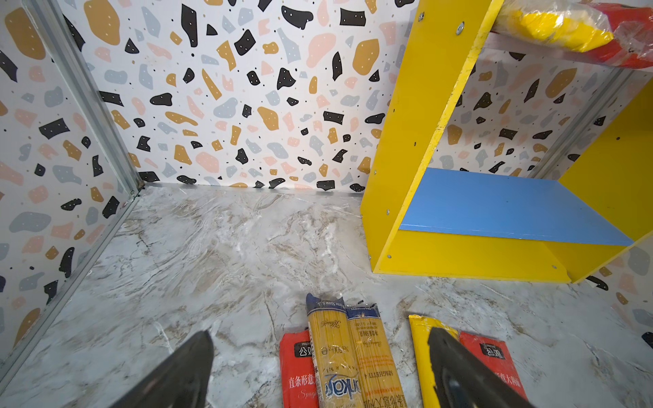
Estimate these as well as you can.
Q1. I'd like to know the distance between point (x=541, y=147) and point (x=369, y=314). Use inches. Leave out the unit.
A1. 28.7

Q2. What distance separates point (x=297, y=138) from the camera (inches)? Leave out the unit.
A2. 23.7

Q3. Can you tell me which is farther away, point (x=68, y=244) or point (x=541, y=147)?
A3. point (x=541, y=147)

Q4. What depth does the camera see point (x=203, y=324) at (inches)? Leave out the unit.
A4. 15.4

Q5. Along the viewing direction, how far away is point (x=105, y=227) (inches)? Leave out the unit.
A5. 21.9

Q6. Of point (x=215, y=180) and point (x=369, y=314), which sits deeper in the scene?
A6. point (x=215, y=180)

